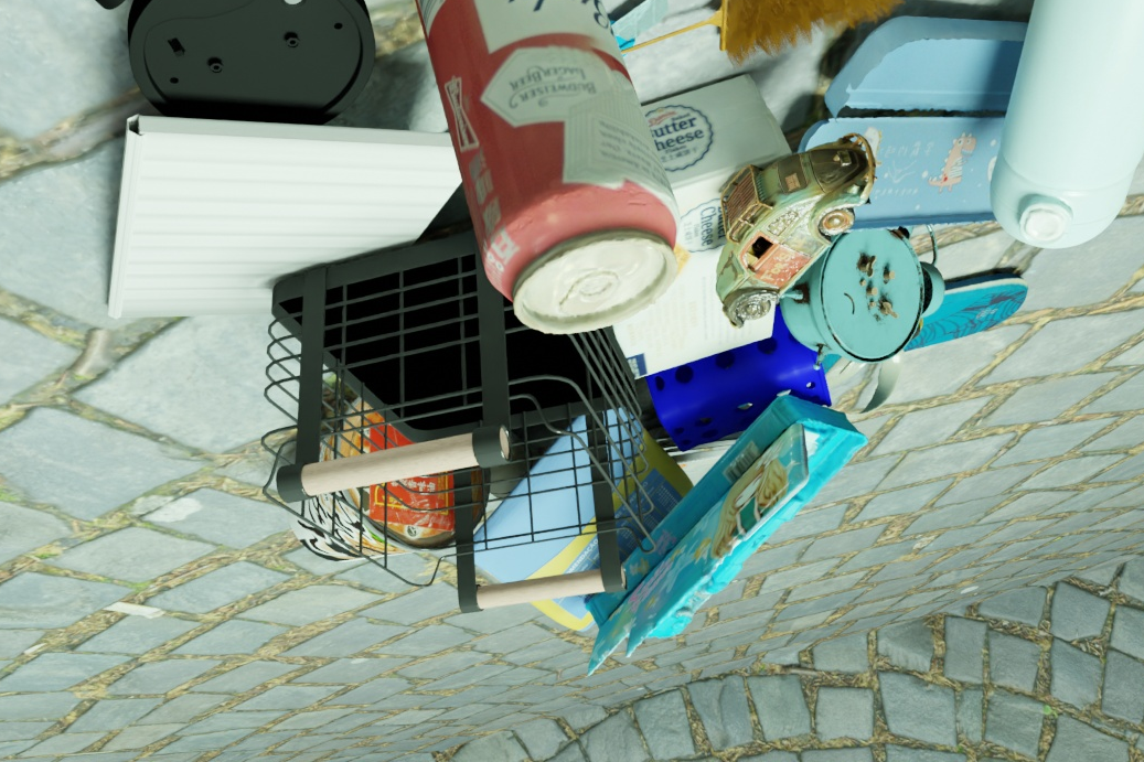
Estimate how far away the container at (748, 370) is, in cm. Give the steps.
Endpoints: (664, 429), (815, 351)
Physical size ≈ 12.2 cm
Apparent size = √((815 - 664)² + (429 - 351)²) = 170 px
Focal length ≈ 1010 px
Distance from the camera = focal length × physical size / apparent size = 1010 × 12.2 / 170 = 72.5 cm
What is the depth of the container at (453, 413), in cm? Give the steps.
Endpoints: (274, 490), (647, 490)
Physical size ≈ 20.9 cm
Apparent size = 647 - 274 = 373 px
Distance from the camera = focal length × physical size / apparent size = 1010 × 20.9 / 373 = 56.6 cm
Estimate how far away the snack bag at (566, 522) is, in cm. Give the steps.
Endpoints: (621, 411), (497, 583)
Physical size ≈ 16.1 cm
Apparent size = √((621 - 497)² + (583 - 411)²) = 212 px
Distance from the camera = focal length × physical size / apparent size = 1010 × 16.1 / 212 = 76.7 cm
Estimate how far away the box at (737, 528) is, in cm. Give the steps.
Endpoints: (839, 411), (588, 671)
Physical size ≈ 25.1 cm
Apparent size = √((839 - 588)² + (671 - 411)²) = 361 px
Distance from the camera = focal length × physical size / apparent size = 1010 × 25.1 / 361 = 70.2 cm
